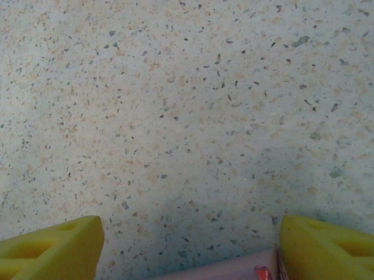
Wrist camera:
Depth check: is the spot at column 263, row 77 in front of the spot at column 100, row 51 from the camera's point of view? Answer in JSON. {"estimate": true}
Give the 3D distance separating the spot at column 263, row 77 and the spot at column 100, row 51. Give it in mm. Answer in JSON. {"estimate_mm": 102}
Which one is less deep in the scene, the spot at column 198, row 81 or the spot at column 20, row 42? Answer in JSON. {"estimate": "spot at column 198, row 81"}
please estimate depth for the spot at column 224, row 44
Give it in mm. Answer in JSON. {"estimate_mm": 117}
